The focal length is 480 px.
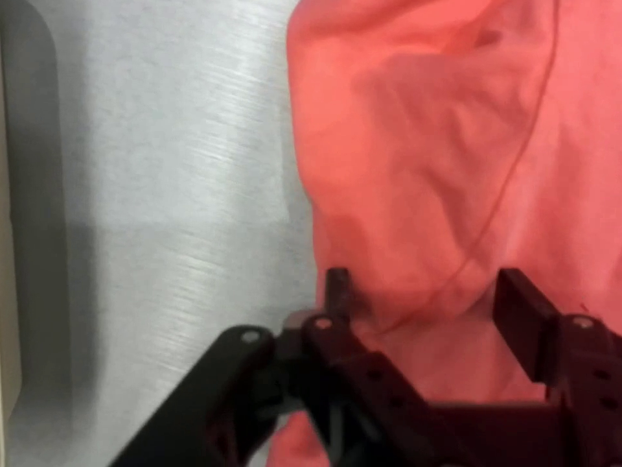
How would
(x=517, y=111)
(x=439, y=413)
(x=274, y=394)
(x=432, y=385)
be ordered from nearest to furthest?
(x=439, y=413)
(x=274, y=394)
(x=517, y=111)
(x=432, y=385)

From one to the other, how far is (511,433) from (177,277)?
0.16m

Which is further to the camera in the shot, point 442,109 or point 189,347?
point 189,347

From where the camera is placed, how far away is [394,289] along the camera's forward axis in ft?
0.53

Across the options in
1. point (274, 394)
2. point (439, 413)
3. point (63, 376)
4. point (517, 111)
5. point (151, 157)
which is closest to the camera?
point (439, 413)

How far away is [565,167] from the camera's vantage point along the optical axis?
0.14 meters

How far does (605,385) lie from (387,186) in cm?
9.4

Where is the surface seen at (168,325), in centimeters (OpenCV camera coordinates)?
(-6.4, 4.1, 21.8)

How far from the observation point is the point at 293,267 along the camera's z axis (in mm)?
206

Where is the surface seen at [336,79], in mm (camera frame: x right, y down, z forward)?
(10, -58, 179)

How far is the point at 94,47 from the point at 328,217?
0.400 ft

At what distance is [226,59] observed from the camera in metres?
0.19

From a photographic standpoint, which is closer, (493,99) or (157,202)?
(493,99)

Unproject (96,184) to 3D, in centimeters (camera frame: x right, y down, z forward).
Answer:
(-9.2, -2.1, 21.0)

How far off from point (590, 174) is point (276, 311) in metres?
0.13

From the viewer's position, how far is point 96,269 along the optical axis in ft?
0.71

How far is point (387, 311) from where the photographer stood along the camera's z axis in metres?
0.16

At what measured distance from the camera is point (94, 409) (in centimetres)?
22.9

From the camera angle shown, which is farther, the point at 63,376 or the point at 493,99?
the point at 63,376

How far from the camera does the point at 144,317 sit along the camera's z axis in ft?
0.72

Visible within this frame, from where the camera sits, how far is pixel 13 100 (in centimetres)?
20.7

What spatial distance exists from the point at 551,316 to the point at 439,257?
4.0 cm

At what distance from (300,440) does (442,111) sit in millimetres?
136
